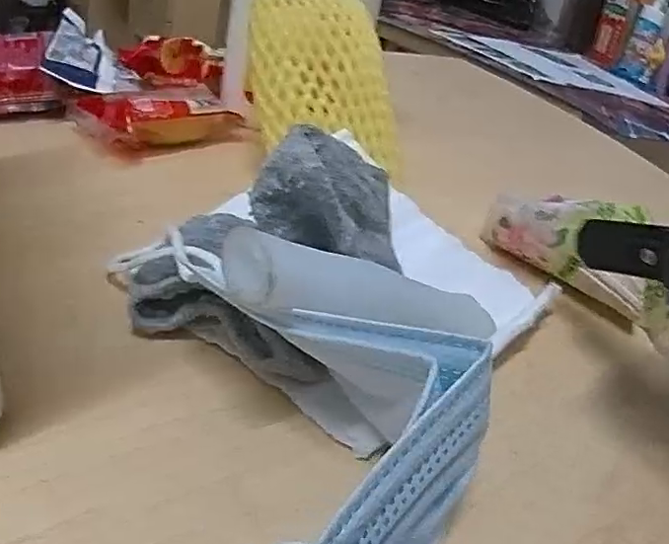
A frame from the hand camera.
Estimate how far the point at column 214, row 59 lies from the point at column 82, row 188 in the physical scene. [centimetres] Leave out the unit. 13.6
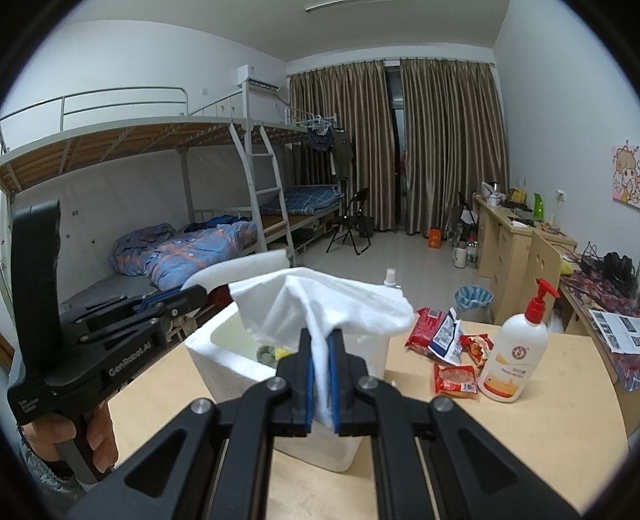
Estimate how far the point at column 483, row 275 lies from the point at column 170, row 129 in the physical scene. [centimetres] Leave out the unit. 304.0
